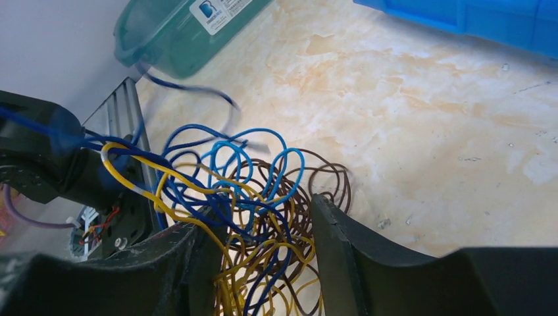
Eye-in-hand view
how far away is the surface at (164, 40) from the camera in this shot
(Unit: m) Around 0.355 m.
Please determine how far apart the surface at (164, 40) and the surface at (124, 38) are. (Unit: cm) 14.7 cm
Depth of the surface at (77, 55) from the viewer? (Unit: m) Close to 0.523 m.
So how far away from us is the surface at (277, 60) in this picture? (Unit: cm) Somewhere near 32.5 cm.
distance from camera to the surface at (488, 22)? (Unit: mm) It's roughly 162 mm from the lens.
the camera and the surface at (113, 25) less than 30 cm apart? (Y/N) N
